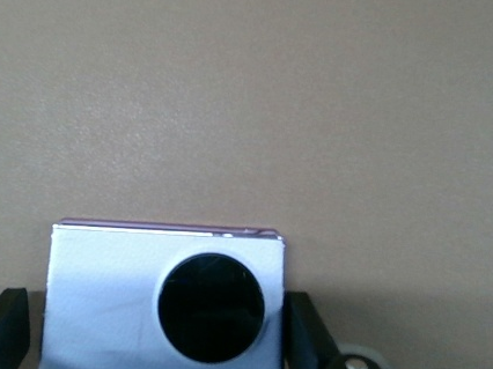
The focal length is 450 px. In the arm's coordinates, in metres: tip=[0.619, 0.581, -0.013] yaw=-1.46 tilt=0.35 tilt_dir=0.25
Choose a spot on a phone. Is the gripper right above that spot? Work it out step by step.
Phone: at (118, 302)
Going straight down, the gripper lands at: (160, 303)
Gap right in the picture ≈ -0.011 m
Gap up in the picture ≈ 0.003 m
Picture right, in the arm's axes = (cos(yaw), sin(yaw)) = (cos(-1.46), sin(-1.46)) = (0.111, -0.994)
Picture up, in the arm's axes = (-sin(yaw), cos(yaw)) = (0.994, 0.111)
Move = gap right × picture right + gap up × picture up = -0.011 × (0.111, -0.994) + 0.003 × (0.994, 0.111) = (0.002, 0.011) m
Goal = tip + move = (0.619, 0.581) + (0.002, 0.011) = (0.621, 0.592) m
Length of the move = √(0.002² + 0.011²) = 0.011 m
Lined up (within 0.02 m)? 0.011 < 0.02, so yes
